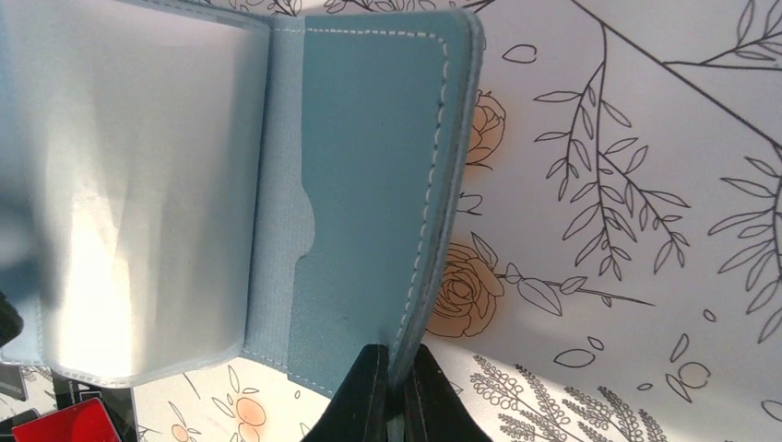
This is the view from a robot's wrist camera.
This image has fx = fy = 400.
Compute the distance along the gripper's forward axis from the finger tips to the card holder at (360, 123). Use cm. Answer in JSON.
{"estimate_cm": 2.7}
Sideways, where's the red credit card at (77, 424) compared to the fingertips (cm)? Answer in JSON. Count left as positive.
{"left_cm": 14.8}
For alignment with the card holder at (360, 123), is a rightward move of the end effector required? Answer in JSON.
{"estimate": false}
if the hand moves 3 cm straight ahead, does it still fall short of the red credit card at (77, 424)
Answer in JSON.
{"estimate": true}
